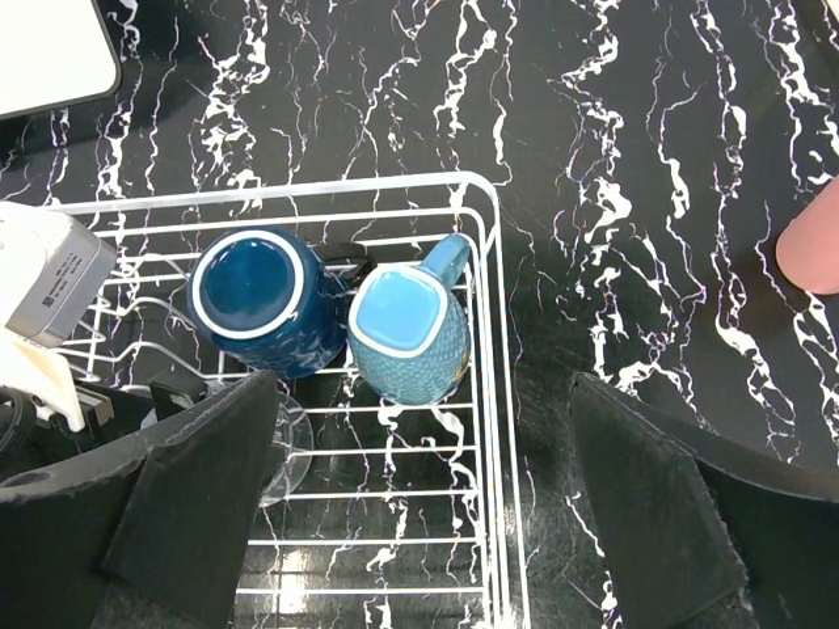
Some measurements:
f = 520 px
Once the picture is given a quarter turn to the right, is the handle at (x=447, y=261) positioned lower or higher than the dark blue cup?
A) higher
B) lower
B
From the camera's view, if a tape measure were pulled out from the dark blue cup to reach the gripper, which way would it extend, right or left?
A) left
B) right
B
